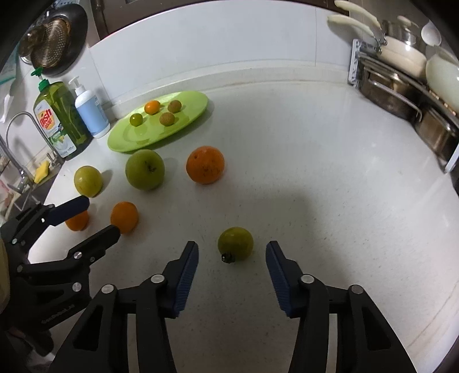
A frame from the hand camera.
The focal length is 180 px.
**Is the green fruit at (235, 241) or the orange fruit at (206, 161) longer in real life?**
orange fruit

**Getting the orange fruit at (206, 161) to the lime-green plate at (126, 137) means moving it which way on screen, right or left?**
left

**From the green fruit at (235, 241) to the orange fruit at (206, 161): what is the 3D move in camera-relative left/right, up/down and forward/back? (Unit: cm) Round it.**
3 left, then 7 up, then 4 forward

